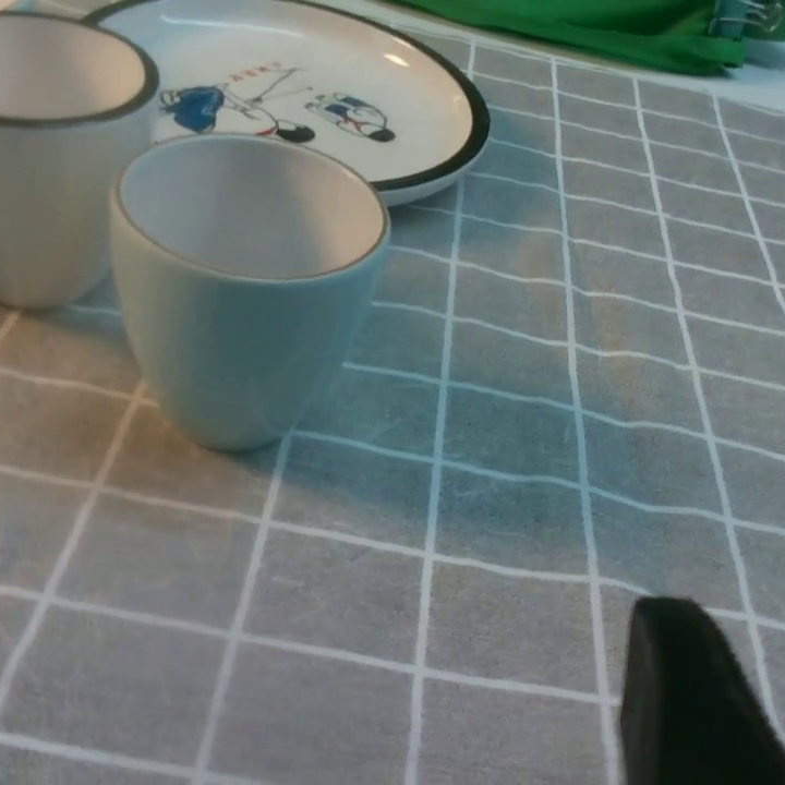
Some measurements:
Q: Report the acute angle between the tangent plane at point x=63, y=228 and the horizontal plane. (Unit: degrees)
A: around 79°
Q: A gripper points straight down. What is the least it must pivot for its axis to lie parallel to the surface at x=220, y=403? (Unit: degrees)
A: around 10°
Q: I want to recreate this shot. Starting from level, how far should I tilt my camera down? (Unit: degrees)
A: around 41°
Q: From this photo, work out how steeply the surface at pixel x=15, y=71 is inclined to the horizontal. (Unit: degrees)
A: around 61°
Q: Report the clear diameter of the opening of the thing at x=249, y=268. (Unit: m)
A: around 0.068 meters
